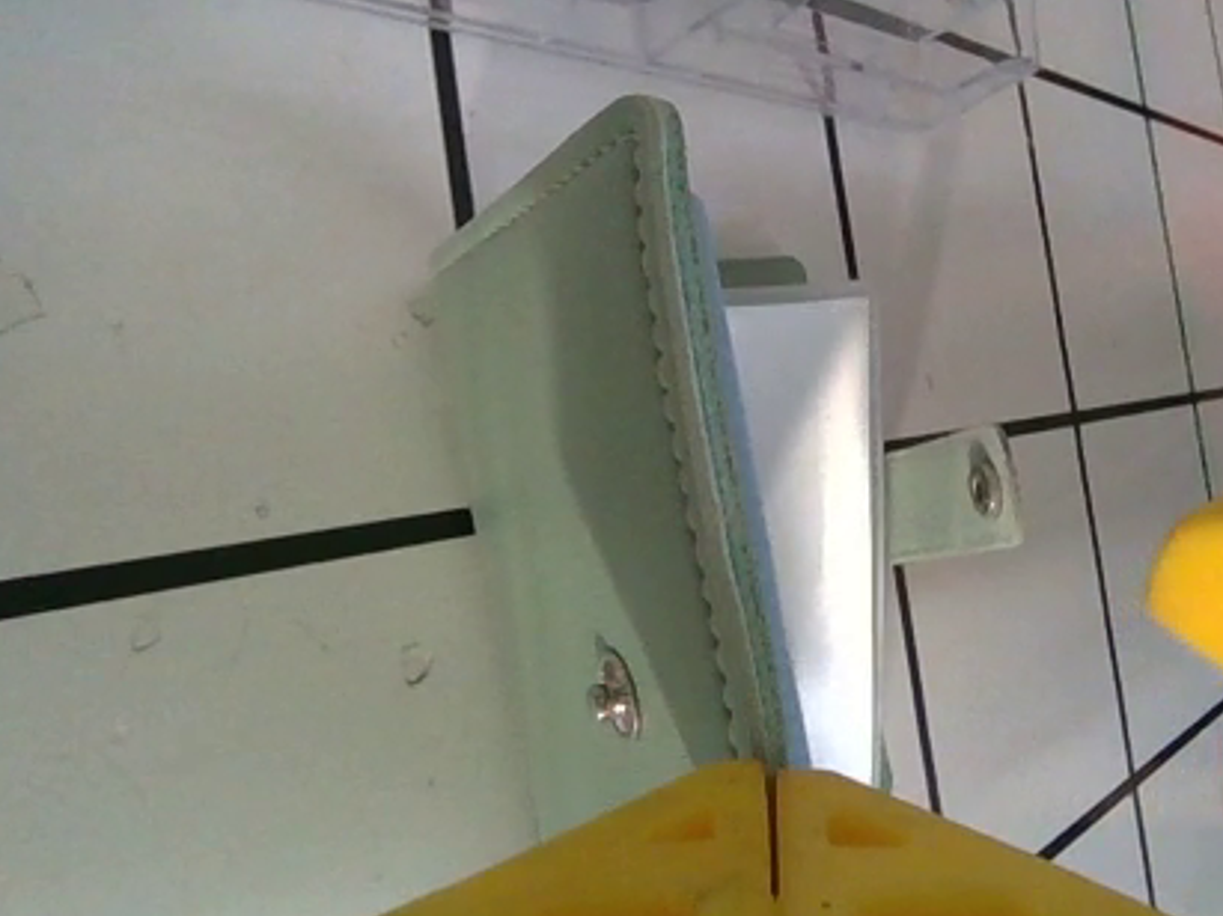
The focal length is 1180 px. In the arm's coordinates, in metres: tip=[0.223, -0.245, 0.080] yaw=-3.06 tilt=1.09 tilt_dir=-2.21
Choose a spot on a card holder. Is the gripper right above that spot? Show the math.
Card holder: at (575, 489)
Where the gripper would land: (279, 793)
Offset right in the picture: about 0.004 m
Offset up in the picture: about 0.031 m
Picture right, in the arm's axes = (cos(yaw), sin(yaw)) = (cos(-3.06), sin(-3.06)) = (-0.997, -0.082)
Picture up, in the arm's axes = (-sin(yaw), cos(yaw)) = (0.082, -0.997)
Move = offset right * picture right + offset up * picture up = 0.004 * (-0.997, -0.082) + 0.031 * (0.082, -0.997) = (-0.001, -0.031) m
New position = tip + move = (0.223, -0.245) + (-0.001, -0.031) = (0.222, -0.276) m
Length of the move = sqrt((-0.001)^2 + (-0.031)^2) = 0.031 m
Lined up (within 0.02 m)? 0.031 >= 0.02, so no
